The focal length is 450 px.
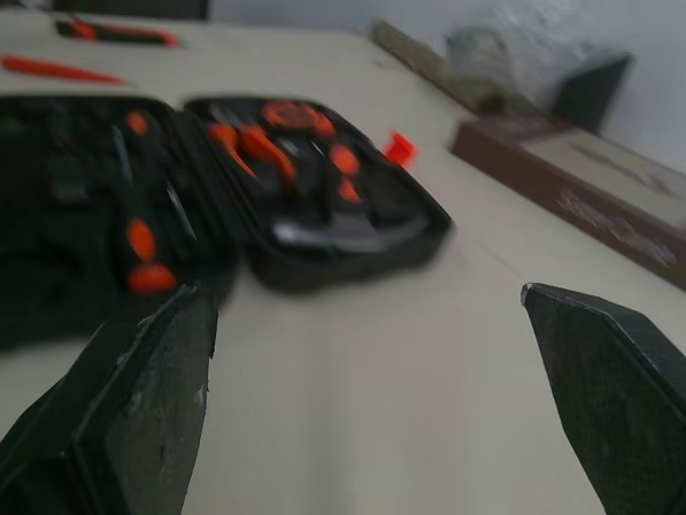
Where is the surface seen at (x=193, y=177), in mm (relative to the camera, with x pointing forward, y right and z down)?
(304, -102, -55)

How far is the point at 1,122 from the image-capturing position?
324 mm

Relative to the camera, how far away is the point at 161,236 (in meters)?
0.25

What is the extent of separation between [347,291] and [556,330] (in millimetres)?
195

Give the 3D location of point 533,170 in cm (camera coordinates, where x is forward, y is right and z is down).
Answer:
(42.5, 18.0, -8.3)

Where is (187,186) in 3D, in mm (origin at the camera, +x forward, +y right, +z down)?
(298, -104, -47)

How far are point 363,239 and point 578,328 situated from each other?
205 millimetres

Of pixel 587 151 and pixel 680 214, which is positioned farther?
pixel 587 151

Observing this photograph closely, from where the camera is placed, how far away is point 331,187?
12.31 inches

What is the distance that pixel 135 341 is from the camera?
65 mm

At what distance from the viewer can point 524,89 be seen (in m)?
0.51

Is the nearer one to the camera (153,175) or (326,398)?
(326,398)

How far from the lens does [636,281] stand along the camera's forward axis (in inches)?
13.88

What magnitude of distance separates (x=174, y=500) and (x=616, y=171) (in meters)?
0.49

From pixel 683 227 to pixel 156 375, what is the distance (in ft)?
1.40

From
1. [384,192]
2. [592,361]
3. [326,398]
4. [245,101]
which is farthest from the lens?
[245,101]

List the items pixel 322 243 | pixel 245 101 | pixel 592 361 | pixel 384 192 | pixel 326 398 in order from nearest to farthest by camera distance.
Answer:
pixel 592 361
pixel 326 398
pixel 322 243
pixel 384 192
pixel 245 101

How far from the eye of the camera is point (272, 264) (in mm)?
250

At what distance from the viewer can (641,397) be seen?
0.06 m

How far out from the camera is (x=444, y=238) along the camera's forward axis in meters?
0.29

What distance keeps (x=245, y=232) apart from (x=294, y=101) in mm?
220

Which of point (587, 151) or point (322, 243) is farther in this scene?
point (587, 151)

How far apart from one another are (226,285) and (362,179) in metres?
0.15
